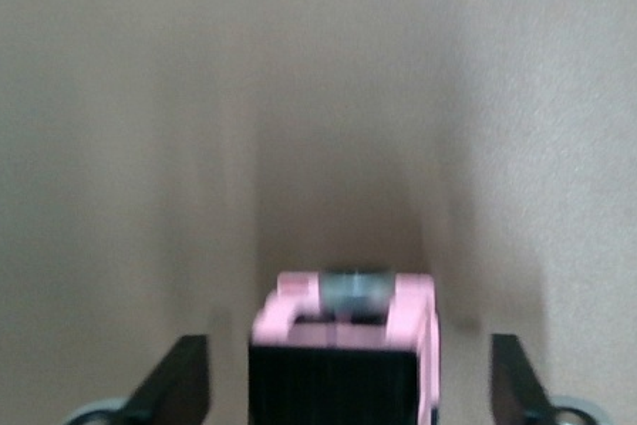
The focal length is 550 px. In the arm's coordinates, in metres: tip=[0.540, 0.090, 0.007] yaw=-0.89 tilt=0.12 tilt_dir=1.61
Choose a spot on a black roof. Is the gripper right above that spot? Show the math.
Black roof: at (337, 410)
Going straight down, the gripper lands at: (349, 350)
Offset right in the image ≈ 0.003 m
Offset up in the image ≈ 0.001 m
Image right, in the arm's axes = (cos(yaw), sin(yaw)) = (cos(-0.89), sin(-0.89)) = (0.629, -0.777)
Image up, in the arm's axes = (-sin(yaw), cos(yaw)) = (0.777, 0.629)
Move = offset right × image right + offset up × image up = 0.003 × (0.629, -0.777) + 0.001 × (0.777, 0.629) = (0.003, -0.002) m
Target = tip + move = (0.540, 0.090) + (0.003, -0.002) = (0.543, 0.088) m
Distance to move = √(0.003² + (-0.002)²) = 0.004 m
Lined up (within 0.02 m)? 0.004 < 0.02, so yes
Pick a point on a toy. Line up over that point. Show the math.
Toy: at (346, 370)
Going straight down, the gripper lands at: (349, 350)
Offset right in the image ≈ 0.006 m
Offset up in the image ≈ 0.011 m, after correcting for the viewing angle (in raw pixels, the point is below the landing spot)
Image right, in the arm's axes = (cos(yaw), sin(yaw)) = (cos(-0.89), sin(-0.89)) = (0.629, -0.777)
Image up, in the arm's axes = (-sin(yaw), cos(yaw)) = (0.777, 0.629)
Move = offset right × image right + offset up × image up = 0.006 × (0.629, -0.777) + 0.011 × (0.777, 0.629) = (0.012, 0.002) m
Target = tip + move = (0.540, 0.090) + (0.012, 0.002) = (0.552, 0.092) m
Distance to move = √(0.012² + 0.002²) = 0.012 m
Already lined up (within 0.02 m)? 0.012 < 0.02, so yes
